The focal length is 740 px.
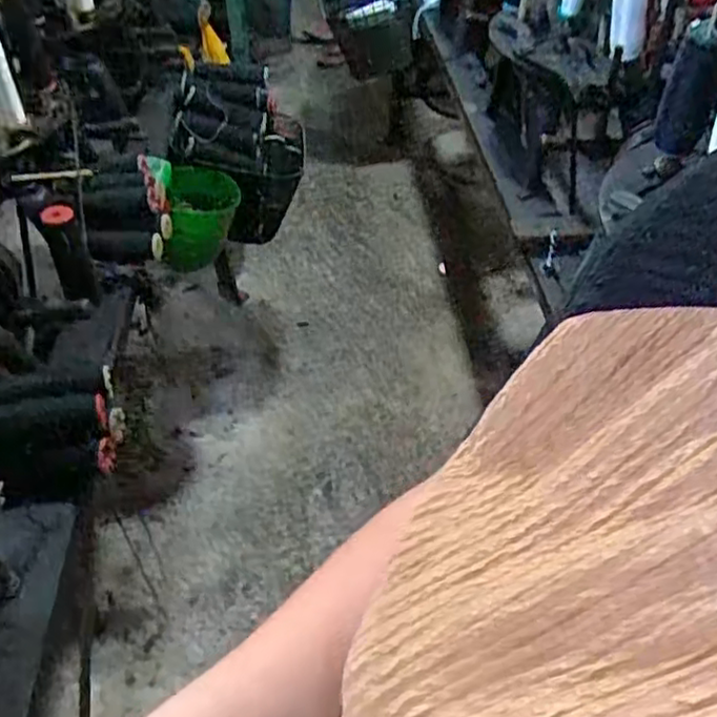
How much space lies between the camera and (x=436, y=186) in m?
2.172

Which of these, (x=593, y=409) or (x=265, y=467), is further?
(x=265, y=467)

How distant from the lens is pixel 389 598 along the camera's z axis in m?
0.282

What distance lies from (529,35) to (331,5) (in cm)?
52.8

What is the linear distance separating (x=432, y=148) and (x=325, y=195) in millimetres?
401

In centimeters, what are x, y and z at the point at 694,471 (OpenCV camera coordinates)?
(9.5, 3.2, 20.8)

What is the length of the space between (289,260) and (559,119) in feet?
3.408

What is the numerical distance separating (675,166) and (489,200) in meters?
1.314

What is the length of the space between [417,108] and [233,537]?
128.9 cm

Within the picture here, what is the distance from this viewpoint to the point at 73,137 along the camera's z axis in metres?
1.204

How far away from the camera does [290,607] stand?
39.4 centimetres

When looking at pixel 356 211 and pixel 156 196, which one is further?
pixel 356 211

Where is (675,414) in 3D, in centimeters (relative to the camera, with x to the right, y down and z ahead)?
(9.5, 1.7, 21.8)

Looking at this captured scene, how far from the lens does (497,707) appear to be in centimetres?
22.4

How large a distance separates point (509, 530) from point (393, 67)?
5.956 ft

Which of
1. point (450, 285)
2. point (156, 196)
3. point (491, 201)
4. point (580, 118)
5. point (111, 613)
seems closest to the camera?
point (580, 118)

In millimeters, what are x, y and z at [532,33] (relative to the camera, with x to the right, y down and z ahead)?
(286, -534, 1182)

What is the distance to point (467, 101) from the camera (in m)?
1.301

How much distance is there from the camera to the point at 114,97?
56.04 inches

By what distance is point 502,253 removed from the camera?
1.996 m

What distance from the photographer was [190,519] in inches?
60.75

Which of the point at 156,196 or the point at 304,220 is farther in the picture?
the point at 304,220

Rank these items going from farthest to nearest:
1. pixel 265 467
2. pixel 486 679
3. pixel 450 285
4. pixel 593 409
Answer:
pixel 450 285 → pixel 265 467 → pixel 593 409 → pixel 486 679
